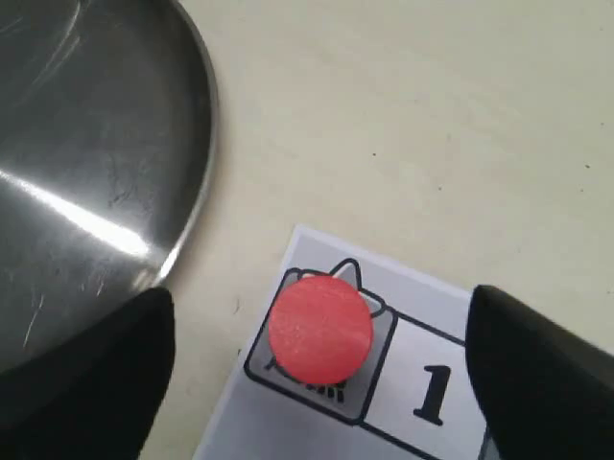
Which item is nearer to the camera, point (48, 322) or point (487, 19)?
point (48, 322)

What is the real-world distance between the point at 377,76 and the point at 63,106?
0.162 meters

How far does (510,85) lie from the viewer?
244mm

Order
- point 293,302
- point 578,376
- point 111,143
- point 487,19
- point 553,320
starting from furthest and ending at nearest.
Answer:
point 487,19 > point 111,143 > point 553,320 > point 293,302 > point 578,376

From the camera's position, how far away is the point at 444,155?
23.1 cm

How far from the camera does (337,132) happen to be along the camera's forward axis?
0.237 m

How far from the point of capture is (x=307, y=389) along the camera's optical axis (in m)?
0.196

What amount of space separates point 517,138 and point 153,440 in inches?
8.37

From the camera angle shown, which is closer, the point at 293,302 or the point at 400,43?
the point at 293,302

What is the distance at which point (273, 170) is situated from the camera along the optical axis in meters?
0.231

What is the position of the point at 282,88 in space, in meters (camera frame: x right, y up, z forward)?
(-0.012, 0.063, 0.247)

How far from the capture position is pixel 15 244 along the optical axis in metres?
0.219

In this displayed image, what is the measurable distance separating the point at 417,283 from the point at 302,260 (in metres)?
0.052

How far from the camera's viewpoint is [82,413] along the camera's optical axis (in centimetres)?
7.7

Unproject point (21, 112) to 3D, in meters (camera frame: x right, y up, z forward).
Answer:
(-0.144, 0.050, 0.243)

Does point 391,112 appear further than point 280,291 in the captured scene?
Yes

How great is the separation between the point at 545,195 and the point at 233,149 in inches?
5.92

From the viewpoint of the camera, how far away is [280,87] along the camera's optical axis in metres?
0.247

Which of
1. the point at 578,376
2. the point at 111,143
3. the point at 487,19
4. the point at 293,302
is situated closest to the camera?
the point at 578,376

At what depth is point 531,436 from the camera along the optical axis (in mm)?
91

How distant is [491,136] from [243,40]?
140 millimetres

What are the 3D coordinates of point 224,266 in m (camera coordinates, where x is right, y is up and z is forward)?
(-0.037, -0.026, 0.215)

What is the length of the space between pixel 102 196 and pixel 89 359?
159mm
